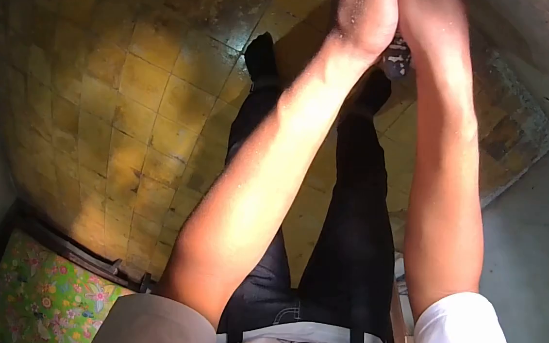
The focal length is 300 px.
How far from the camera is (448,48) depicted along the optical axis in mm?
159

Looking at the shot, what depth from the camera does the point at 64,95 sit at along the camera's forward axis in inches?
44.39

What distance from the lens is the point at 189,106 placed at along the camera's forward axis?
1097 mm

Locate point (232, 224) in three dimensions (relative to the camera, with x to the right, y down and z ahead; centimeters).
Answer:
(-3.5, 4.4, 24.4)

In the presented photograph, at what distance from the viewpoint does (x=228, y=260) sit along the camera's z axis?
25.7 centimetres

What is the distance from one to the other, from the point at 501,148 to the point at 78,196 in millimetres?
2396

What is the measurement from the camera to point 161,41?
930 millimetres

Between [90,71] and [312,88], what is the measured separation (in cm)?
119.7

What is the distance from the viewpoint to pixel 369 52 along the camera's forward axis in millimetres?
190

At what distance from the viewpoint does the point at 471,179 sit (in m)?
0.203

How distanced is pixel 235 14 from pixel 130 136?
73.5 centimetres

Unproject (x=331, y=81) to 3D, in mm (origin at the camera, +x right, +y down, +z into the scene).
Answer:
(41, -66, 208)

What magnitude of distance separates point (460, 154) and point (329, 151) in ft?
3.499

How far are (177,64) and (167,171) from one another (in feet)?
1.750

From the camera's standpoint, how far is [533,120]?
928 millimetres

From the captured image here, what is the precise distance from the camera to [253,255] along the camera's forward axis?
0.278m

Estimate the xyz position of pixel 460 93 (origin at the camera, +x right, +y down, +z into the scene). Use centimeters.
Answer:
(12.6, -5.1, 17.0)
